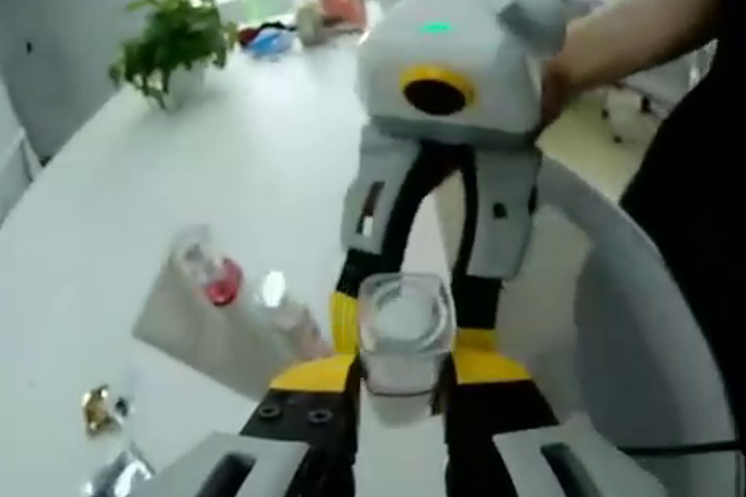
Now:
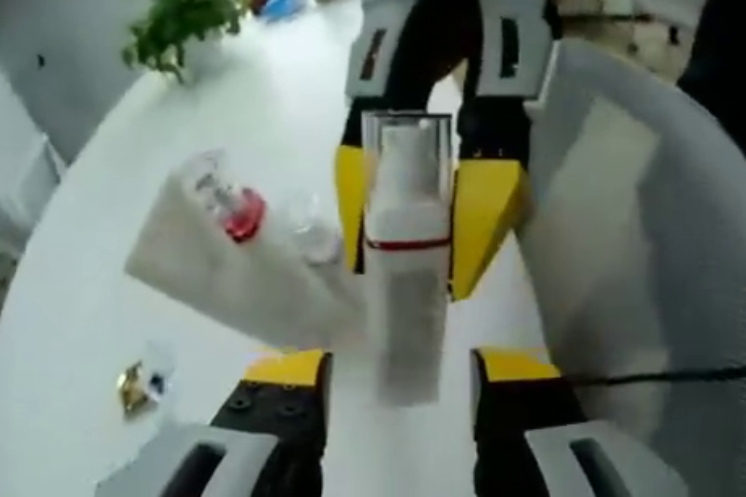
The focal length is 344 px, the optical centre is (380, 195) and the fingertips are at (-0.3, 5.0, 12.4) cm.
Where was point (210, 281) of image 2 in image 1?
[196, 343]
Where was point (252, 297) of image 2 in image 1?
[228, 355]
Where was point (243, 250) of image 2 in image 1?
[221, 314]
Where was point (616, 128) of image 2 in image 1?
[563, 236]
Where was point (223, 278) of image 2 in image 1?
[204, 338]
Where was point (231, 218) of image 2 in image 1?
[213, 286]
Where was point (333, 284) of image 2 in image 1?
[295, 346]
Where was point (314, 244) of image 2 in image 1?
[282, 315]
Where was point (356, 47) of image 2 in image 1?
[352, 194]
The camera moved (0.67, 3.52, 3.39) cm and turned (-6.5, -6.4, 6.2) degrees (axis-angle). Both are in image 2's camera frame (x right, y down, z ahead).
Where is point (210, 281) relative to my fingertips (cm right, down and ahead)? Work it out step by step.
Same point in image 1: (196, 343)
Lens distortion: too large to triangulate
Depth ≈ 16.5 cm
Right of the camera ≈ -9.2 cm
Down from the camera ≈ 4.6 cm
From the fingertips = (right, down, depth) - fingertips = (-9.2, 4.6, 16.5) - (-0.3, 5.0, 12.4) = (-8.9, -0.4, 4.1) cm
Between the fingers? no
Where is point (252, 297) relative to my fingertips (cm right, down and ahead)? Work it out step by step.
Same point in image 1: (228, 355)
Lens distortion: too large to triangulate
Depth ≈ 19.5 cm
Right of the camera ≈ -7.9 cm
Down from the camera ≈ 6.3 cm
From the fingertips = (right, down, depth) - fingertips = (-7.9, 6.3, 19.5) - (-0.3, 5.0, 12.4) = (-7.6, 1.3, 7.1) cm
Between the fingers? no
